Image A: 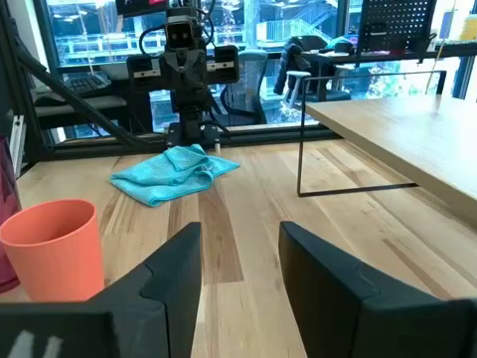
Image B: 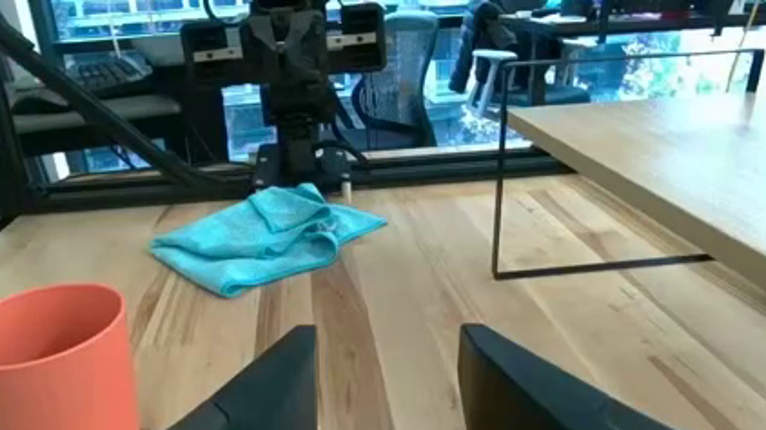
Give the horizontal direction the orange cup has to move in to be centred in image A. right
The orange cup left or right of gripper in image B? left
